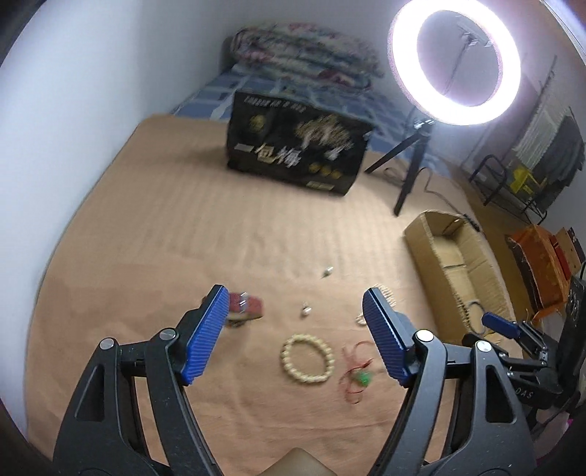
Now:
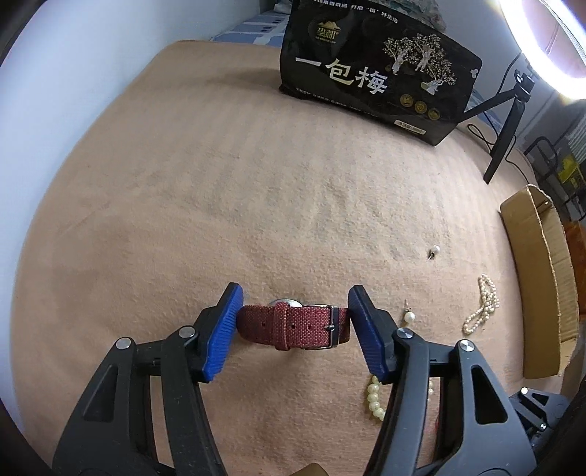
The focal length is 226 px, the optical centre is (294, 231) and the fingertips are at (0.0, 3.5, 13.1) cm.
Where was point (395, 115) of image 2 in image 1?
[308, 178]
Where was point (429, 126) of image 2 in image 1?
[334, 182]
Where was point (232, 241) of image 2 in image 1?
[197, 271]
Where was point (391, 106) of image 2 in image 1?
[304, 173]
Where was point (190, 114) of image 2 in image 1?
[167, 186]
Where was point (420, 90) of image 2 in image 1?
[324, 158]
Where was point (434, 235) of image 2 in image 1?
[329, 261]
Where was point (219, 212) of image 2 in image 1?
[189, 254]
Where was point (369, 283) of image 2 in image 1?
[276, 292]
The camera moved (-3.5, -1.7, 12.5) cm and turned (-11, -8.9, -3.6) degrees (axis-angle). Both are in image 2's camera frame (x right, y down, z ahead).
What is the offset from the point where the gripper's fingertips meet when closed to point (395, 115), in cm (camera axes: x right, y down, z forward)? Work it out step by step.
Match in image 1: (308, 178)
Lens distortion: too large to triangulate
Depth by eye ≈ 23.5 cm
Right of the camera ≈ 12.6 cm
Down from the camera ≈ -14.4 cm
From the fingertips = (right, down, depth) - fingertips = (12.6, -14.4, 23.5) - (0.0, 3.5, 13.1) = (12.6, -17.9, 10.4) cm
Would closing now pinch that exact spot? no
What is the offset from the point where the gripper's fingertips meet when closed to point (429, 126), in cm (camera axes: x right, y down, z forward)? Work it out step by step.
Match in image 1: (334, 182)
Lens distortion: too large to triangulate
Depth by eye ≈ 23.0 cm
Right of the camera ≈ 17.4 cm
Down from the camera ≈ -13.5 cm
From the fingertips = (right, down, depth) - fingertips = (17.4, -13.5, 23.0) - (0.0, 3.5, 13.1) = (17.4, -17.0, 9.9) cm
Would closing now pinch that exact spot? no
